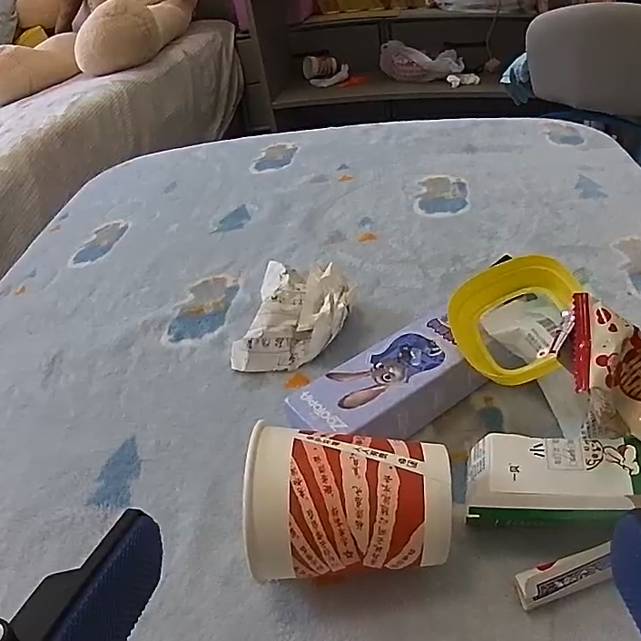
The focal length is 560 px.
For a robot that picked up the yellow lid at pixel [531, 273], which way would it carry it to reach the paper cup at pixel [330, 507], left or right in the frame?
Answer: left
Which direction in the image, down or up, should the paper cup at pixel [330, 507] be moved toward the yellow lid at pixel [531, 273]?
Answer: up
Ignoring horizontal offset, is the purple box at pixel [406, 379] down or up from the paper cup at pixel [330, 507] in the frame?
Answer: up
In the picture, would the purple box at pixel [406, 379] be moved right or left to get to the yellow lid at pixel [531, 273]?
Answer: right
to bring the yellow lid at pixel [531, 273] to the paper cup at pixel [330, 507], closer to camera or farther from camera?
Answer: closer
